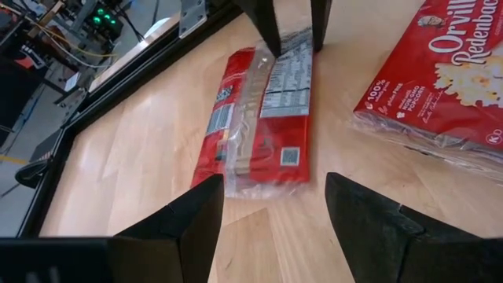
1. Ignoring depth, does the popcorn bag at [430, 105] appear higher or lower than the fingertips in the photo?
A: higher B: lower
A
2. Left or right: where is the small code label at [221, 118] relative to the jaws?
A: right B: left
B
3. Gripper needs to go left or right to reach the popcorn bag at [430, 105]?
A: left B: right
B
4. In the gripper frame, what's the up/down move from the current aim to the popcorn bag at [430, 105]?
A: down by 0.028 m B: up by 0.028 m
B
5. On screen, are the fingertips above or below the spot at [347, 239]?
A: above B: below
A
